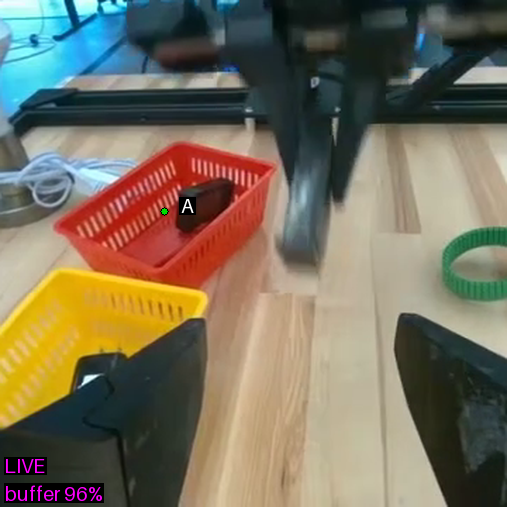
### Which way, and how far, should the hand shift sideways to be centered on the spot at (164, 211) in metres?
0.107 left

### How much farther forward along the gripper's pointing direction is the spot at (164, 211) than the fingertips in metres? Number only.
0.324

